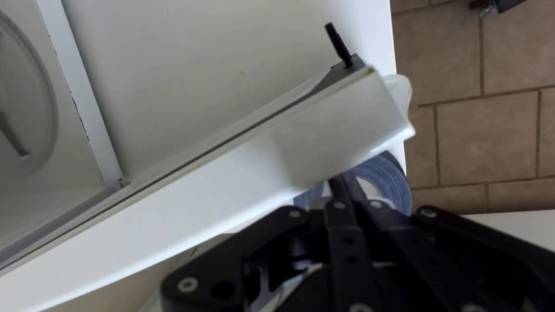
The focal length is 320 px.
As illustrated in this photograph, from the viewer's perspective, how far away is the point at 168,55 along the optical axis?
473 millimetres

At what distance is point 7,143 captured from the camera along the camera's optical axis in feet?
1.669

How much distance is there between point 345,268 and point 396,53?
113.2 cm

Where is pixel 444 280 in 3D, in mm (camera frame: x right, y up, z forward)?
(41, -30, 78)

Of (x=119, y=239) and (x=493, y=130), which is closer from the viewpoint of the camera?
(x=119, y=239)

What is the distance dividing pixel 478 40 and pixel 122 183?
1096mm

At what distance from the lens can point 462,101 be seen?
108.1 cm

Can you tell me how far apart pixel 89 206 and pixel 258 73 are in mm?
299

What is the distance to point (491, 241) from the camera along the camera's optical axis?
103 mm

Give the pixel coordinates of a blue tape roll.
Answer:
[384, 178]

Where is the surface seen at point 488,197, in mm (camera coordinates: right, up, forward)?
(763, -146, 1162)

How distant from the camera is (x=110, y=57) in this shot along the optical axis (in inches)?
19.28

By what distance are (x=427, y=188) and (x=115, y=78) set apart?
1.112 m

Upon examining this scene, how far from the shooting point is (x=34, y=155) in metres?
0.498

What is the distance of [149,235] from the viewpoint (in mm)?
177

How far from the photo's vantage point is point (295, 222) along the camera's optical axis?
4.52 inches

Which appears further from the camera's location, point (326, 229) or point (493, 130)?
point (493, 130)

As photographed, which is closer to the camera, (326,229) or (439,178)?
(326,229)
